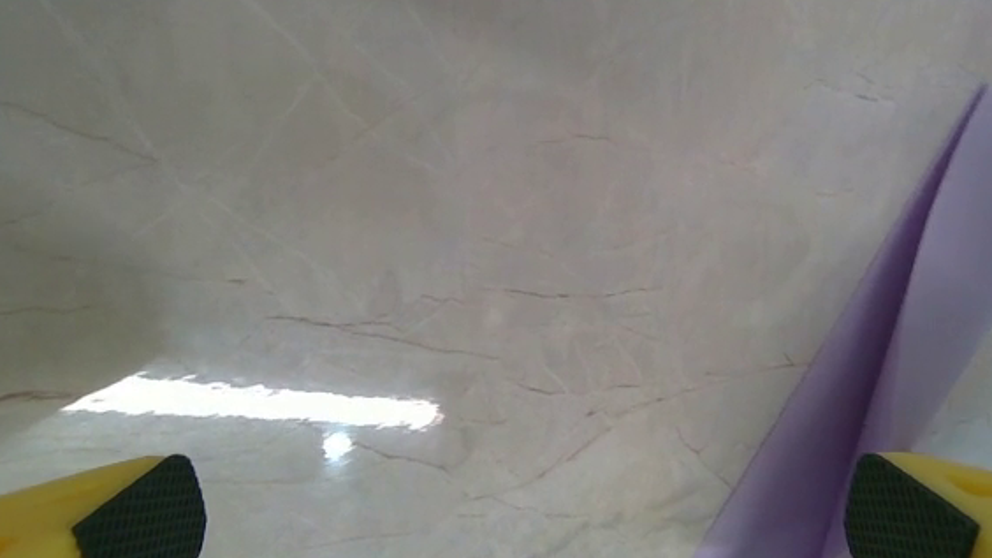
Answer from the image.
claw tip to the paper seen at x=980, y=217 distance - 228 mm
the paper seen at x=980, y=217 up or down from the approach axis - down
